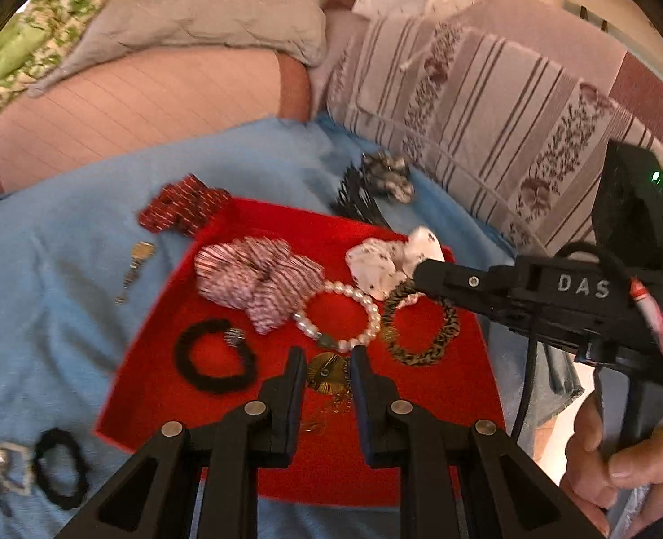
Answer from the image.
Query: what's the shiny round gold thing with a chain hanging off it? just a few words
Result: a gold disc pendant
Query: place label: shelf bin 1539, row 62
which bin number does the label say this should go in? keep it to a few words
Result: bin 1539
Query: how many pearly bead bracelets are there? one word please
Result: one
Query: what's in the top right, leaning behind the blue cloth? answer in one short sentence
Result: it's a striped cushion with a floral pattern.
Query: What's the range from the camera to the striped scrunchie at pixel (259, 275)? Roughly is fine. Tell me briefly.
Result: Estimated at 19 cm.
